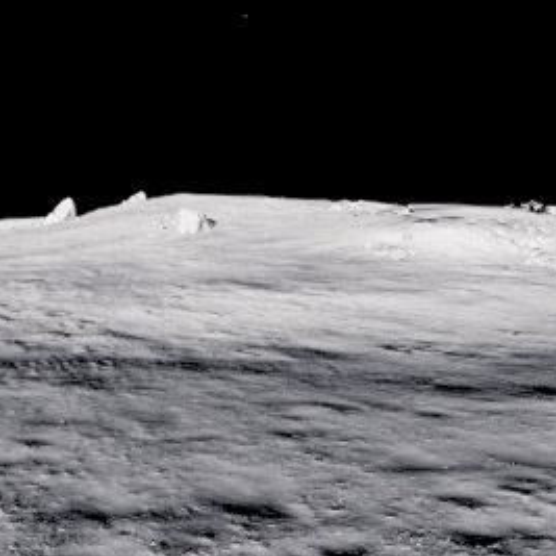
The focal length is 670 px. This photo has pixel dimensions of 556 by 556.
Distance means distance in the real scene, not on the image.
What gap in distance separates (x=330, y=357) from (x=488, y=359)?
4.32 m

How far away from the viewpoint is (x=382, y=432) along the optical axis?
1049 centimetres

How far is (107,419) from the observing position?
11.0 metres

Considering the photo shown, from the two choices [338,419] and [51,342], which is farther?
[51,342]

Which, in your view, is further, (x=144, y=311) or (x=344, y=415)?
(x=144, y=311)

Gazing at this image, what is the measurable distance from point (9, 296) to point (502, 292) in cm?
2348

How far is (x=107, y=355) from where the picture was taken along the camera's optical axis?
58.3 ft

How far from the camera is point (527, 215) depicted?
5528cm

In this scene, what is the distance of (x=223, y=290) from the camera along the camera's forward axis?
1288 inches

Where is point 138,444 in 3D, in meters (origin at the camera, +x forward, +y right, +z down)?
(9.57, -1.95, 2.32)

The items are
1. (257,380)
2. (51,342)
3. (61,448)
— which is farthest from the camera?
(51,342)

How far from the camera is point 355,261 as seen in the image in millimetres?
41853

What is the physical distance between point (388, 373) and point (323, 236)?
35698 mm

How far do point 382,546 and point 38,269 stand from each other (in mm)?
42085

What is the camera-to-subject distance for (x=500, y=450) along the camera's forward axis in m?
9.58

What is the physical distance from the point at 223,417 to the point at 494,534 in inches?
215

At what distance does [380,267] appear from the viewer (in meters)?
39.9

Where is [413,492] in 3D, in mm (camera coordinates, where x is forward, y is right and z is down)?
(7829, 1555, 2439)

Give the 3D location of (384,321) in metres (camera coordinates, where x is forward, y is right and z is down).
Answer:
(25.17, 4.00, 1.60)

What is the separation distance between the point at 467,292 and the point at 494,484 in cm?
2561

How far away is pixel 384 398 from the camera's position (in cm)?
1297

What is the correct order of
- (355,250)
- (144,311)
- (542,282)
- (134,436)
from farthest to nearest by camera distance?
(355,250)
(542,282)
(144,311)
(134,436)

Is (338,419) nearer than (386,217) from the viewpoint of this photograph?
Yes
